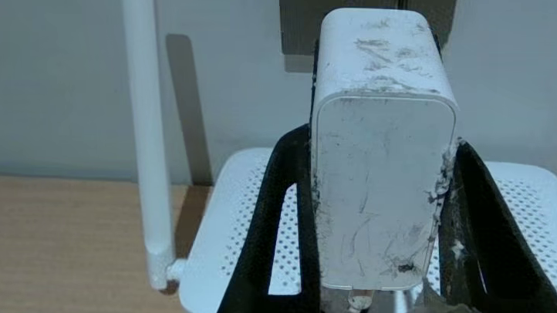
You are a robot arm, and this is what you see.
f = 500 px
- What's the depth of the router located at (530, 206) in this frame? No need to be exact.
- 27 centimeters
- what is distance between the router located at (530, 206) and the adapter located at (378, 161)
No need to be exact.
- 21 centimeters
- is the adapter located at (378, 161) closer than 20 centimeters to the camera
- Yes
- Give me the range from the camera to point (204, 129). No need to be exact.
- 33 centimeters
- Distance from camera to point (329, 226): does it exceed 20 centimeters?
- No
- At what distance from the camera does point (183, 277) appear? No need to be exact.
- 27 centimeters
